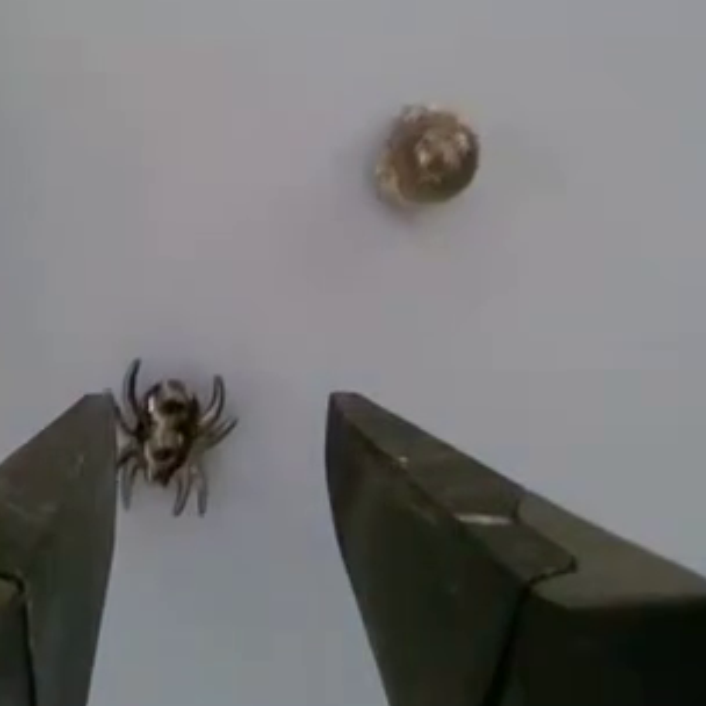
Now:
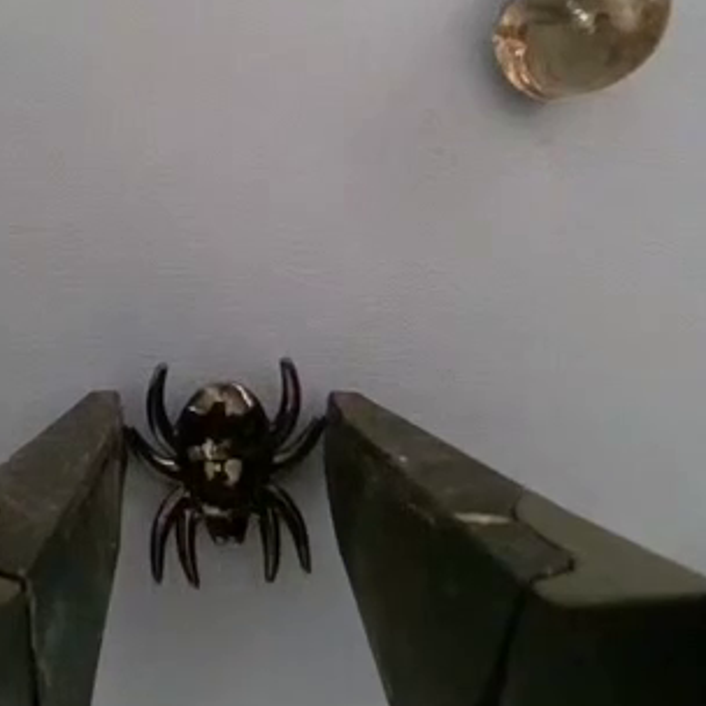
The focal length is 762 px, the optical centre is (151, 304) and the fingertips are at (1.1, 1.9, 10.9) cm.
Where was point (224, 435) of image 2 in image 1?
[171, 416]
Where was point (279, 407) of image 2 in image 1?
[210, 401]
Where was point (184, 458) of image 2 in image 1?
[142, 426]
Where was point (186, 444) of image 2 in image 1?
[145, 416]
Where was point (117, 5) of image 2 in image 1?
[133, 137]
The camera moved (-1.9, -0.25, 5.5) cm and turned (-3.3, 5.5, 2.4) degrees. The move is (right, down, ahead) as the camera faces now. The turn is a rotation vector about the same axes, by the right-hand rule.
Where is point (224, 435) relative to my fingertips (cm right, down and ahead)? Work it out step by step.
Match in image 1: (171, 416)
Lens distortion: small
Without the rotation = (171, 416) rotated by (3.3, -5.5, -2.4) degrees = (102, 372)
Parallax in x = 102 − 224 = -122 px
Pixels from centre = 102 − 151 = -49 px
Depth = (focal length × move right − pixels from centre × move ahead) / parallax = (762 × (-1.9) − (-49) × 5.5) / (-122) = (-1447.8 − (-269.5)) / (-122) = -1178.3 / (-122) = 9.7 cm
Right of the camera = (x − centre x) × depth / focal length = (224 − 151) × 9.7 / 762 = 0.9 cm
Down from the camera = (y − centre y) × depth / focal length = (435 − 304) × 9.7 / 762 = 1.7 cm
Offset = (right, down, depth) − fingertips = (0.9, 1.7, 9.7) − (1.1, 1.9, 10.9) = (-0.2, -0.2, -1.2) cm
Between the fingers? yes
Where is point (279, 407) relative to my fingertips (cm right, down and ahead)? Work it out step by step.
Match in image 1: (210, 401)
Lens distortion: small
Without the rotation = (210, 401) rotated by (3.3, -5.5, -2.4) degrees = (140, 355)
Parallax in x = 140 − 279 = -139 px
Pixels from centre = 140 − 151 = -11 px
Depth = (focal length × move right − pixels from centre × move ahead) / parallax = (762 × (-1.9) − (-11) × 5.5) / (-139) = (-1447.8 − (-60.5)) / (-139) = -1387.3 / (-139) = 10.0 cm
Right of the camera = (x − centre x) × depth / focal length = (279 − 151) × 10.0 / 762 = 1.7 cm
Down from the camera = (y − centre y) × depth / focal length = (407 − 304) × 10.0 / 762 = 1.4 cm
Offset = (right, down, depth) − fingertips = (1.7, 1.4, 10.0) − (1.1, 1.9, 10.9) = (0.6, -0.5, -0.9) cm
Between the fingers? yes
